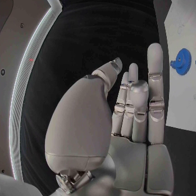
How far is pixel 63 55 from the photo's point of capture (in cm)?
73.8

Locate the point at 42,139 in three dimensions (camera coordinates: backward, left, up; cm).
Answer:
(-71.5, 64.6, -38.9)

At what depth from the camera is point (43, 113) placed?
740 mm

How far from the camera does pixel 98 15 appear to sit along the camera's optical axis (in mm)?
679

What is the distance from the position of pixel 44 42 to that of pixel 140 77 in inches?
53.17

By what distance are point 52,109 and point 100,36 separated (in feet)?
2.44

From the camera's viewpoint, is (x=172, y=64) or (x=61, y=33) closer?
(x=172, y=64)

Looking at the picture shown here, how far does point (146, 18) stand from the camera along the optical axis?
524mm

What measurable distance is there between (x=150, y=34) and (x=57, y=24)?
1.28 m

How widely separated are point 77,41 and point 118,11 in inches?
21.59

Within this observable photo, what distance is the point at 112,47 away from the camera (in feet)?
1.94

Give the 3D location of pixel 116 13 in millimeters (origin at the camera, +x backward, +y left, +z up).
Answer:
(-618, -193, 751)

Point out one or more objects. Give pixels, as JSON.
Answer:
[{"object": "gear", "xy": [181, 62]}]

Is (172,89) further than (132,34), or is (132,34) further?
(132,34)

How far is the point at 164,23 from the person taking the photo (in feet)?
0.71

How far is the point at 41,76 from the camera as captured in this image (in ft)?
2.67

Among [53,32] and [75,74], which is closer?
[75,74]

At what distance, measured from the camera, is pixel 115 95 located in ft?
1.80
